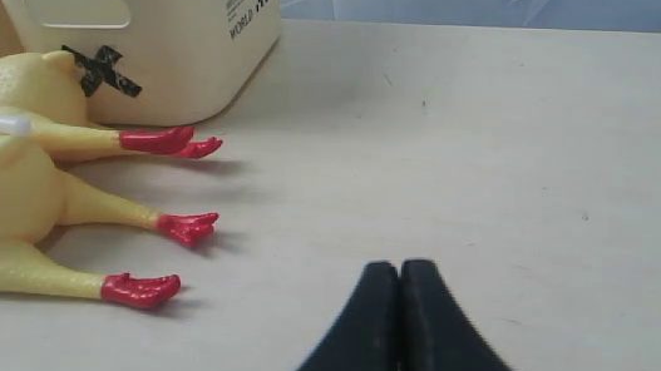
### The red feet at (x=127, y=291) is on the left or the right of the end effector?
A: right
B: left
B

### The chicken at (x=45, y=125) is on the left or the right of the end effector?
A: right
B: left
B

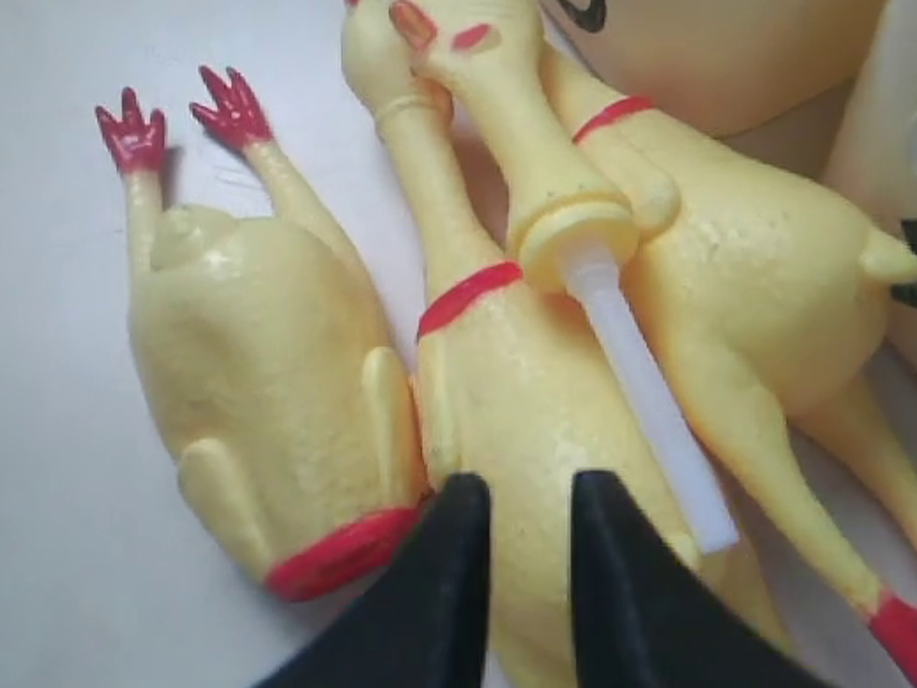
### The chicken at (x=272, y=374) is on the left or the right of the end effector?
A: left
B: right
A

